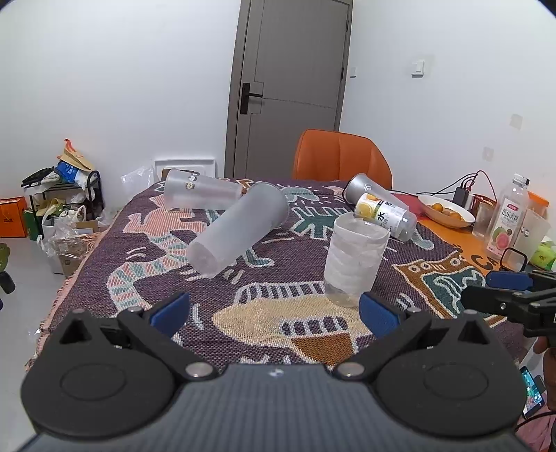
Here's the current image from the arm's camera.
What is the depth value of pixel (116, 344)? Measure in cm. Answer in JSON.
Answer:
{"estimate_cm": 7.9}
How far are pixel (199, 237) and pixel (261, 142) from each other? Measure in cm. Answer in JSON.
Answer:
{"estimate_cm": 167.5}
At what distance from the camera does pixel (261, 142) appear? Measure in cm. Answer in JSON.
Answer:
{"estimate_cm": 184.7}
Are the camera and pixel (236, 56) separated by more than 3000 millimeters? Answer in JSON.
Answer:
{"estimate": false}
